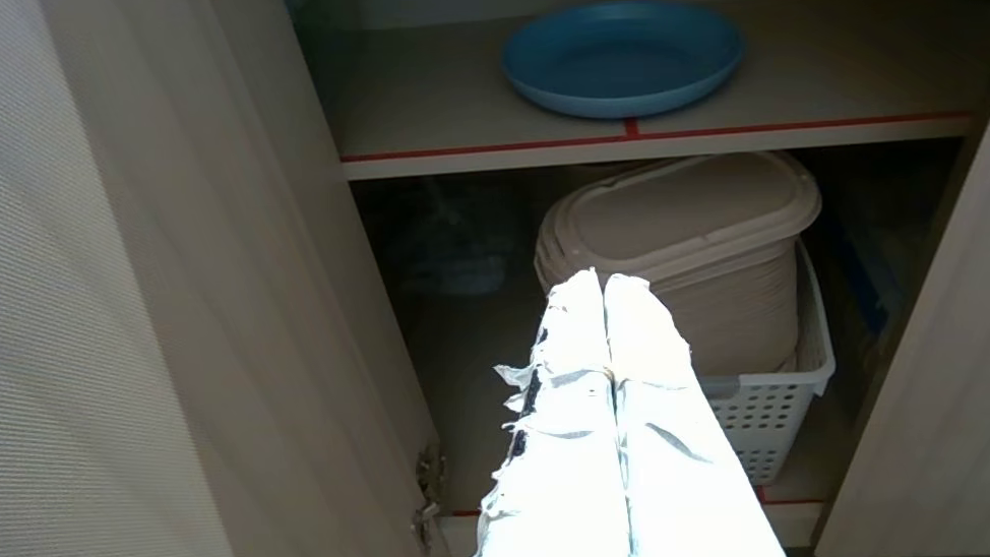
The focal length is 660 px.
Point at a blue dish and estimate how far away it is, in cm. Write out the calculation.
Pixel: (620, 59)
Edge pixels: (504, 69), (742, 49)
Span in pixels = √((742 − 504)² + (69 − 49)²) = 239 px
Physical span ≈ 19.6 cm
Distance from the camera = focal length × physical span / span in pixels = 660 × 19.6 / 239 = 54.1 cm
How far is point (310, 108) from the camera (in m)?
0.444
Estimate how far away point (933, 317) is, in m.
0.450
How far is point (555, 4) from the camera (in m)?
0.684
